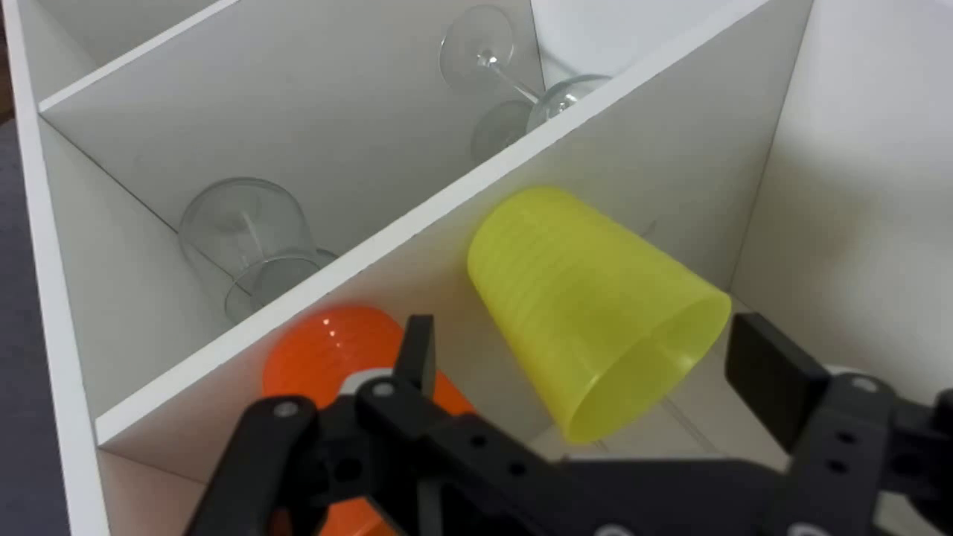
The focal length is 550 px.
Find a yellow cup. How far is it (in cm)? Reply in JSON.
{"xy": [610, 318], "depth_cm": 17.7}
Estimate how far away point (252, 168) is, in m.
0.431
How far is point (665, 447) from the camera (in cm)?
41.2
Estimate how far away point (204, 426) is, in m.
0.213
